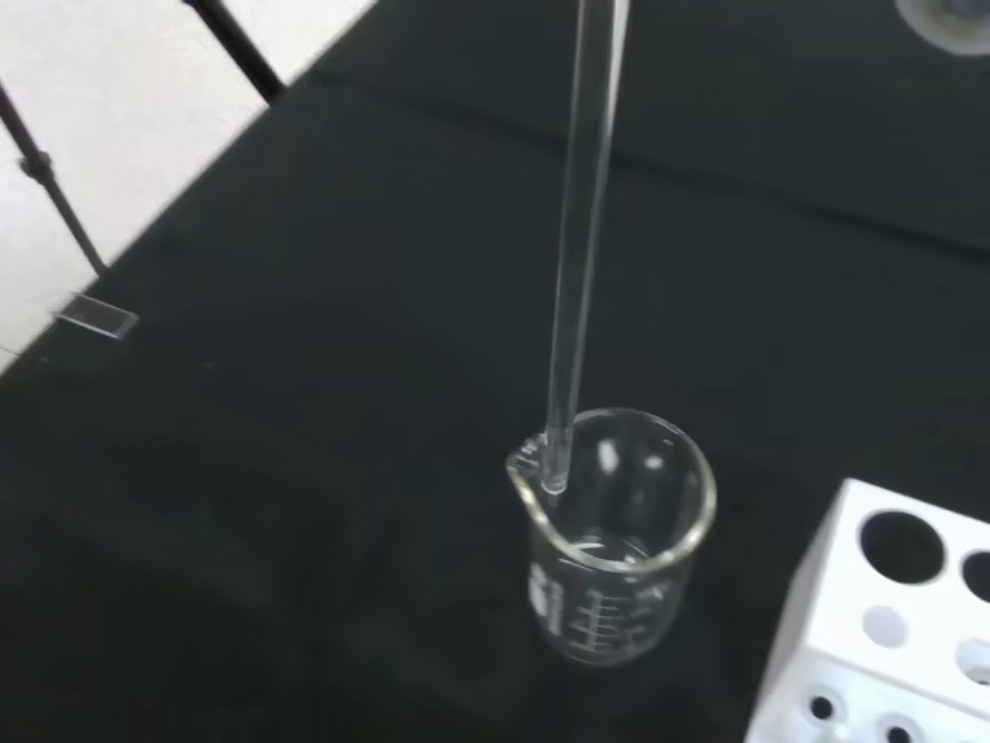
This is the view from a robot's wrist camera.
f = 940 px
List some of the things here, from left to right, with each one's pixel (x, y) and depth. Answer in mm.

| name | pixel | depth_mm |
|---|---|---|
| black metal tripod | [242, 50] | 670 |
| clear glass beaker | [611, 553] | 420 |

